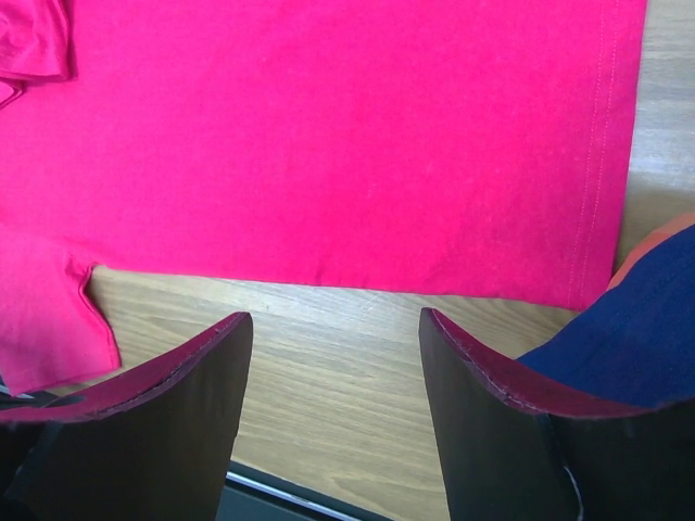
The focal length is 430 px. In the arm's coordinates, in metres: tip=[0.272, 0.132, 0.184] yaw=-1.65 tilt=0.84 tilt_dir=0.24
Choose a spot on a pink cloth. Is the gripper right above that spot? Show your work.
Pink cloth: pixel (404, 145)
Where the gripper would land: (419, 272)
Error right in the image ≈ -0.009 m
Error up in the image ≈ 0.085 m
Image right, in the arm's axes = (cos(yaw), sin(yaw)) = (cos(-1.65), sin(-1.65)) = (-0.079, -0.997)
Image up, in the arm's axes = (-sin(yaw), cos(yaw)) = (0.997, -0.079)
Move = error right * image right + error up * image up = -0.009 * (-0.079, -0.997) + 0.085 * (0.997, -0.079) = (0.085, 0.002) m
Target = tip + move = (0.272, 0.132) + (0.085, 0.002) = (0.357, 0.134) m
Length of the move = sqrt(0.085^2 + 0.002^2) = 0.085 m
Lined up (within 0.02 m)? 0.085 >= 0.02, so no
